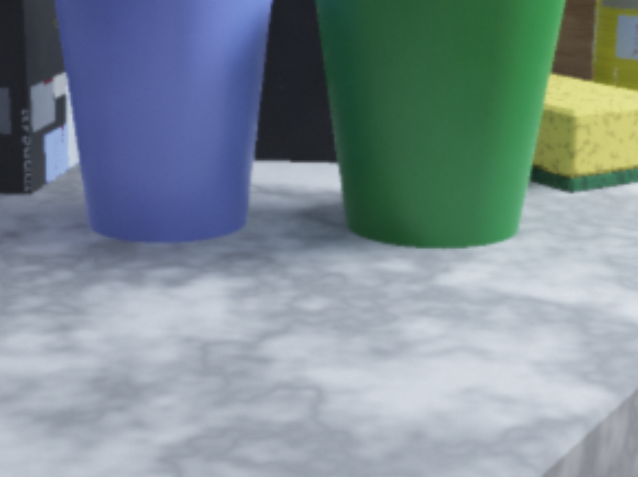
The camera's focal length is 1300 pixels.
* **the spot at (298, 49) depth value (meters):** 0.54
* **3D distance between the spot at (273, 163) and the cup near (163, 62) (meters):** 0.15
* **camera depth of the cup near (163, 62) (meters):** 0.41
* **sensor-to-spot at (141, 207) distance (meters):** 0.43
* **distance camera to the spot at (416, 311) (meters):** 0.37
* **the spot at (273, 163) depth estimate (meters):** 0.55
